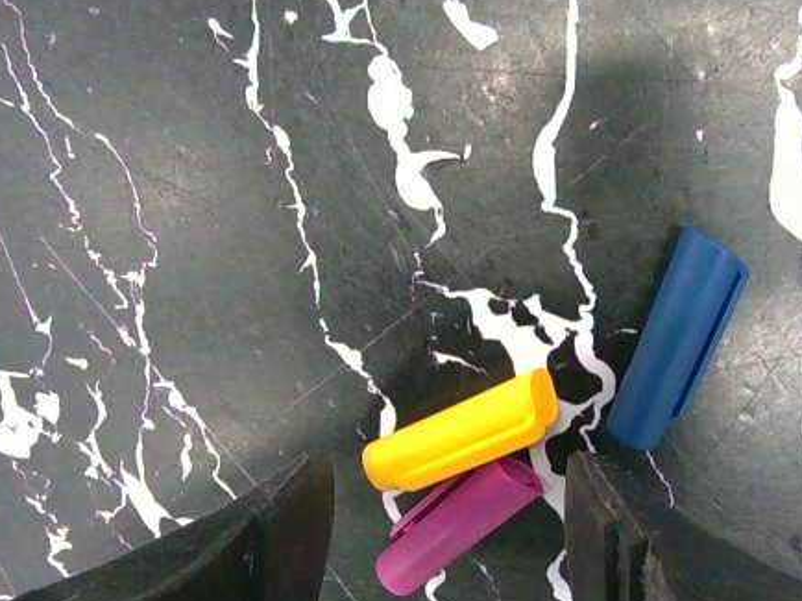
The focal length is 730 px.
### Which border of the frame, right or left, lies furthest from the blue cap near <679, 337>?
left

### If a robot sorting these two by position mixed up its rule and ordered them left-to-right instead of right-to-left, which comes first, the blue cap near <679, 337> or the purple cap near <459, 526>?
the purple cap

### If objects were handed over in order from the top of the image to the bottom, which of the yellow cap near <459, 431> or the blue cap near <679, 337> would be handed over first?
the blue cap

